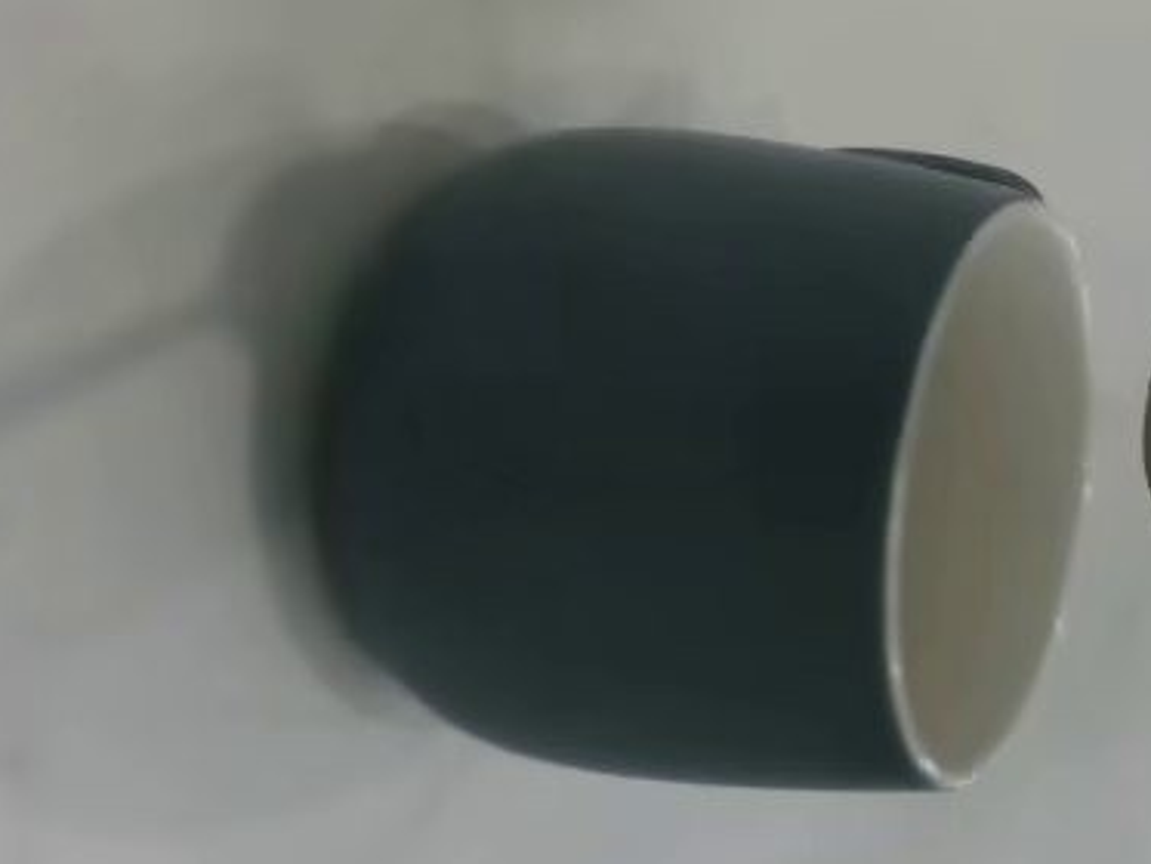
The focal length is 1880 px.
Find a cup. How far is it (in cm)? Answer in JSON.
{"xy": [702, 448], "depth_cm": 22.9}
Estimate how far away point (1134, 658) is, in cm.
72.0
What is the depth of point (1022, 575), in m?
0.29
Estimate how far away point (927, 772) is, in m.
0.24
